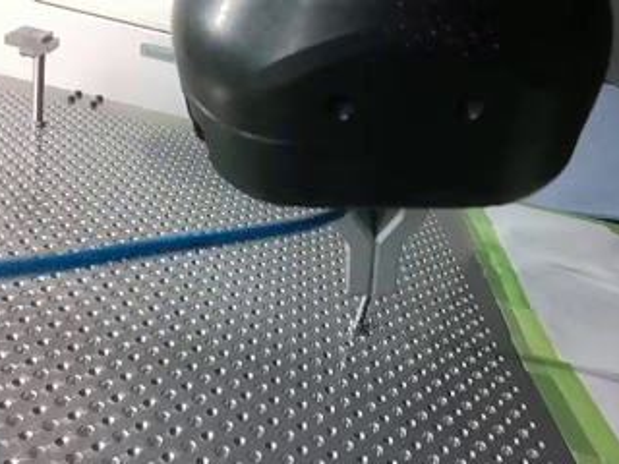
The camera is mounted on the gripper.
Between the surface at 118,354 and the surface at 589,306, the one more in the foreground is the surface at 118,354.
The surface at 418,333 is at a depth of 20 inches.
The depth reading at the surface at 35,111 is 28 inches.
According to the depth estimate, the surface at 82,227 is 22 inches from the camera.
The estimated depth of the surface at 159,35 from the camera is 50 inches.
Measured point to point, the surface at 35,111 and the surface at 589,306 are 27 inches apart.
